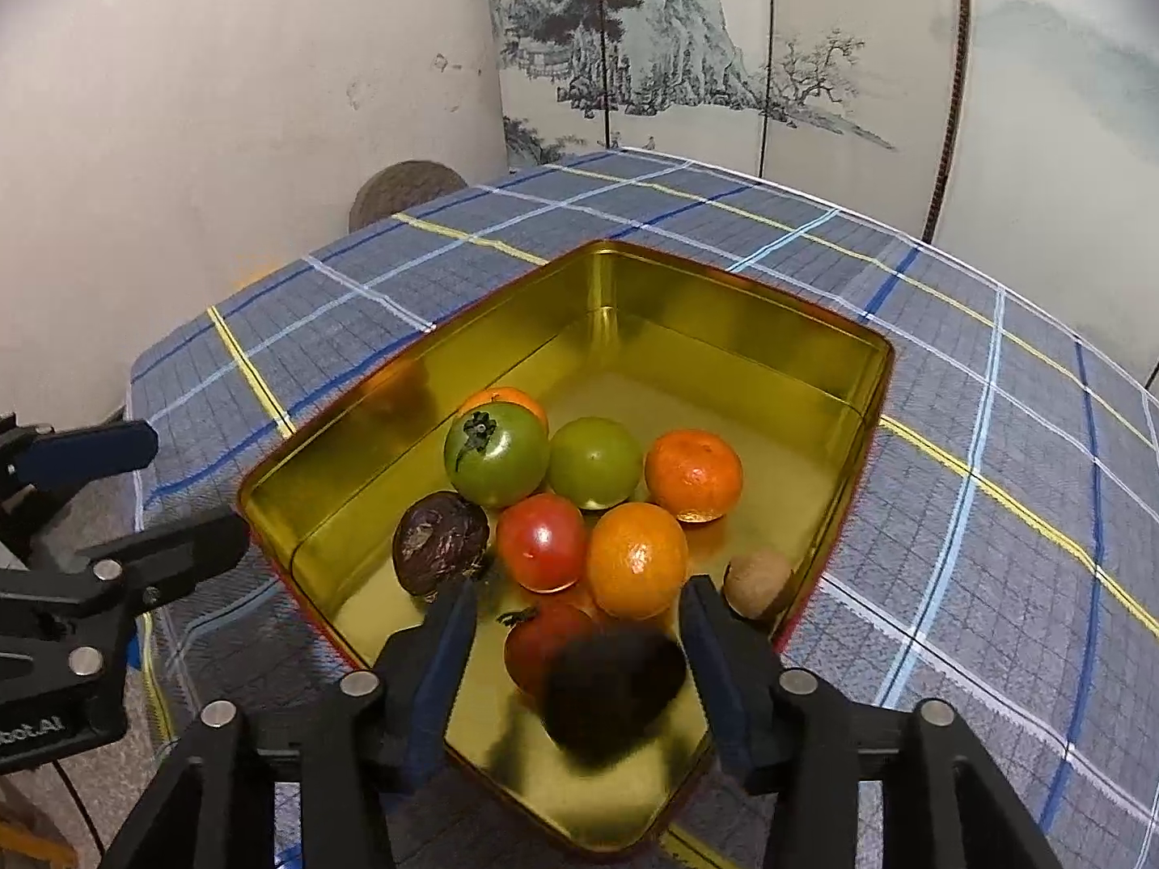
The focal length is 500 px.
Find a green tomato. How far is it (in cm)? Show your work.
Location: (497, 452)
Opposite edges: (496, 402), (496, 507)
Size in pixels = 507 - 402 = 105 px
True size: about 3.5 cm
Depth = focal length * true size / size in pixels = 500 * 3.5 / 105 = 16.7 cm
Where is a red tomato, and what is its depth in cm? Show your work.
Location: (541, 541)
Opposite edges: (521, 500), (567, 588)
Size in pixels = sqrt((567 - 521)^2 + (588 - 500)^2) = 99 px
True size: about 3.4 cm
Depth = focal length * true size / size in pixels = 500 * 3.4 / 99 = 17.2 cm
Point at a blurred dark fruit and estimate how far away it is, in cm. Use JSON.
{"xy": [612, 690], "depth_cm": 12.1}
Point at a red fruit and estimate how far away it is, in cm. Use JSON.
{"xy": [539, 638], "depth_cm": 13.8}
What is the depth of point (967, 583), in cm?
16.2
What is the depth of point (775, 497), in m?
0.200
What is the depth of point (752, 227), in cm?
40.4
